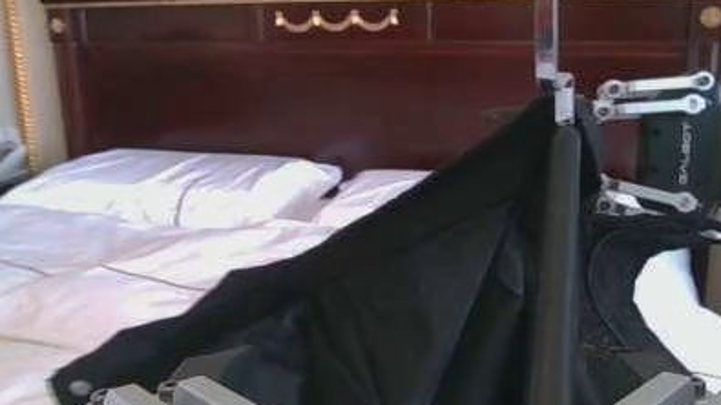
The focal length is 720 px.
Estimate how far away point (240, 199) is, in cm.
170.9
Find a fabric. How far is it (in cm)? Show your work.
Position in the image: (170, 188)
Endpoints: (27, 182), (322, 197)
Apparent size = √((322 - 27)² + (197 - 182)²) = 295 px
True size ≈ 78.6 cm
Distance = focal length · true size / apparent size = 720 · 78.6 / 295 = 191.8 cm
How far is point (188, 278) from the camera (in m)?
1.185
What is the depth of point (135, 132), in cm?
223.5
